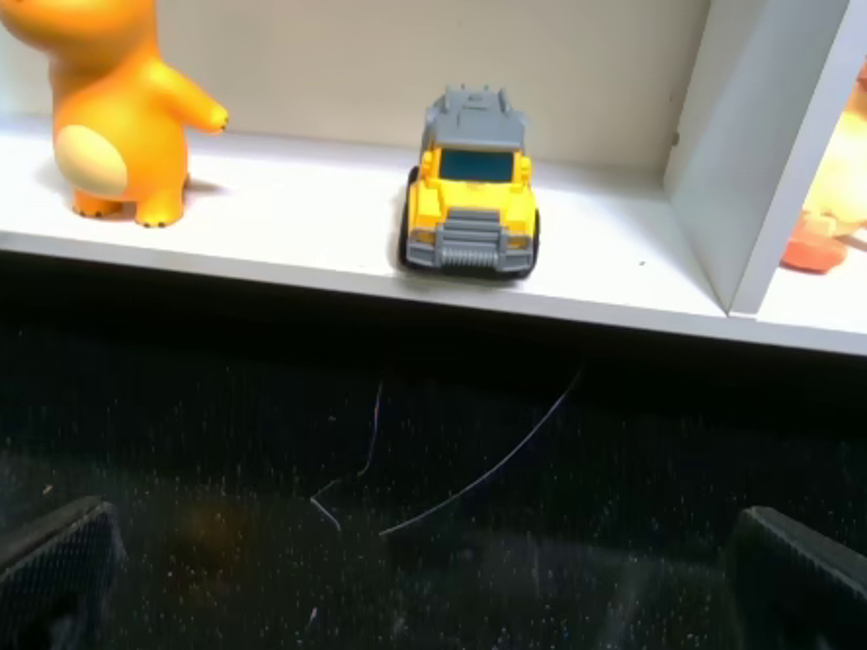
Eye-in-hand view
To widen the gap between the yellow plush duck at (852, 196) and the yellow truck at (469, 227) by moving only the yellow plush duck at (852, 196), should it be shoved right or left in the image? right
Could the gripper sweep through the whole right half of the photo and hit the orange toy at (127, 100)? no
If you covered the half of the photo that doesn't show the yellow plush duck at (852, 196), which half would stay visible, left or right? right
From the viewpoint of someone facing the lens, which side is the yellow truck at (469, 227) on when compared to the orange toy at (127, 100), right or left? left
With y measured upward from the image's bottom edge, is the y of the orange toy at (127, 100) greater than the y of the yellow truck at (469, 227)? yes
